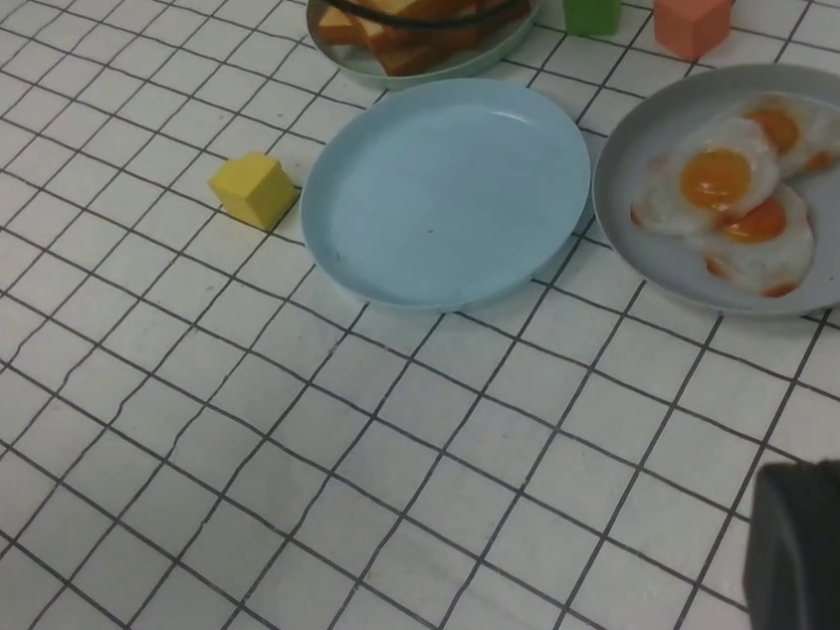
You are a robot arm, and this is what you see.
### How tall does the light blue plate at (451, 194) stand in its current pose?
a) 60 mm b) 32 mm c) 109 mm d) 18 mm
d

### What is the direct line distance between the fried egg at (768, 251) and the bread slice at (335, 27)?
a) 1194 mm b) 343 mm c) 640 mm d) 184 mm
b

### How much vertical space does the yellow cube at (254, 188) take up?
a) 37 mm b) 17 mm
a

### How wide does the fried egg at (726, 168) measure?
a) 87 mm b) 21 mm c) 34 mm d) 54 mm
a

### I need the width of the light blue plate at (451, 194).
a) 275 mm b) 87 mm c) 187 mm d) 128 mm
c

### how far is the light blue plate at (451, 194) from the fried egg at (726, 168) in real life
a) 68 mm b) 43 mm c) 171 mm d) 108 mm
c

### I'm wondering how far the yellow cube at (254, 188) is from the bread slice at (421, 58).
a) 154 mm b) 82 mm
a

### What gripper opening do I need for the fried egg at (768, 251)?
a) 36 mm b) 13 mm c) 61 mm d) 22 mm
c

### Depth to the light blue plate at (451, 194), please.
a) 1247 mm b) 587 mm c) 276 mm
b

